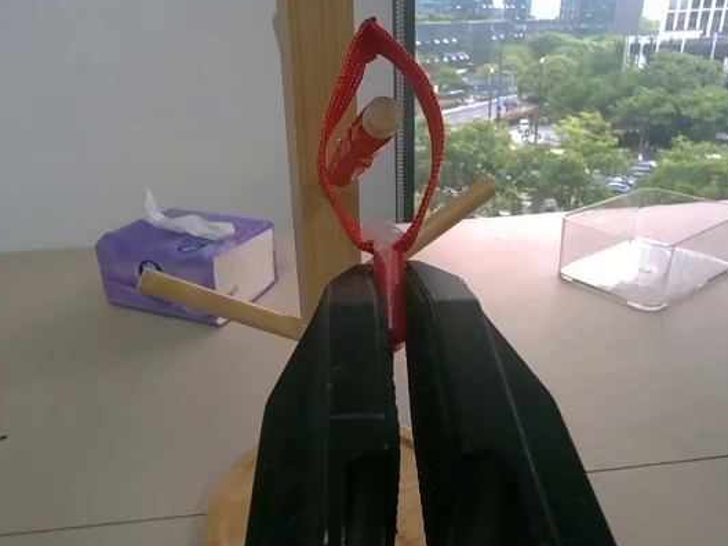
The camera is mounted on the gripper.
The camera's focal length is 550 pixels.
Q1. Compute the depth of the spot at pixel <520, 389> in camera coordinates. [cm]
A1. 6.8

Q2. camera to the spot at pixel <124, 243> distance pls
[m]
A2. 0.491

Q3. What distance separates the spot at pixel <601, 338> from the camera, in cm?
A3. 44.0

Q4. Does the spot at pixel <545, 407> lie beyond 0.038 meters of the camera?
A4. Yes

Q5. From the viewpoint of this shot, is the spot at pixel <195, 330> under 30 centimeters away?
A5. No

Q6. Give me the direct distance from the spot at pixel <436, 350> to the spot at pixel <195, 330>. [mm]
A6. 430

